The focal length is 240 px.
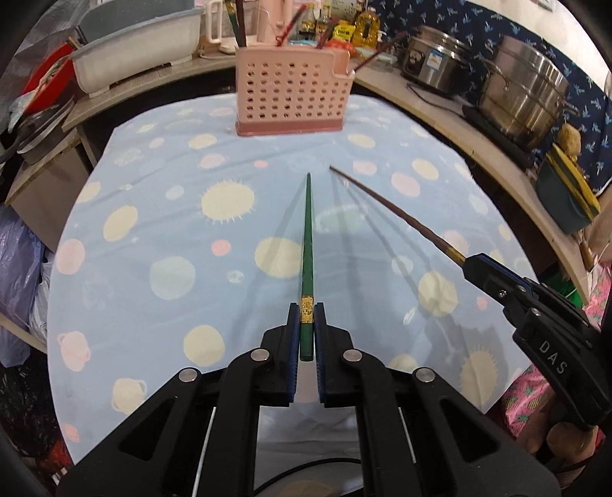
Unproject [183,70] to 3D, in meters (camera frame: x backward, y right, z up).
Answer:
(-0.411, -0.315, 0.455)

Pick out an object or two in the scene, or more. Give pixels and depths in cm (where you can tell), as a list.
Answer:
- brown chopstick (411,220)
- green chopstick (306,244)
- desk (160,213): 23.0 cm

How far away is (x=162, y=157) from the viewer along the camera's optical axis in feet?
0.943

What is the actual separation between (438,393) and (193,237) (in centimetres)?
23.3

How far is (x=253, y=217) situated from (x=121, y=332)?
179 mm

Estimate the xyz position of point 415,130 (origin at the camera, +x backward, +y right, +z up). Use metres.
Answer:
(-0.453, 0.251, 0.273)

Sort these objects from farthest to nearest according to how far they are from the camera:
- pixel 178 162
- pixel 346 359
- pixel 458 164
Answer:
pixel 458 164 → pixel 178 162 → pixel 346 359

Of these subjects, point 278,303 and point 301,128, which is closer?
point 278,303

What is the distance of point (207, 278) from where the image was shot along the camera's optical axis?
0.651 feet

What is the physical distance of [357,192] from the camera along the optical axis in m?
0.287

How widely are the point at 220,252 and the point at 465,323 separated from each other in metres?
0.263

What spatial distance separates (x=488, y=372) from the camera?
16.9 centimetres

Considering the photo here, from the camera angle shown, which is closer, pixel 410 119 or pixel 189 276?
pixel 189 276

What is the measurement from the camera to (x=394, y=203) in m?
0.286

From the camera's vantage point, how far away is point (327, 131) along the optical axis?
14.68 inches

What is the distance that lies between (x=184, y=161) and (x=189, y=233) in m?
0.134

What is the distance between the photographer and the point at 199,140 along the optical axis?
31.9 centimetres

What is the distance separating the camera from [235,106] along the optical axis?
40.2 centimetres
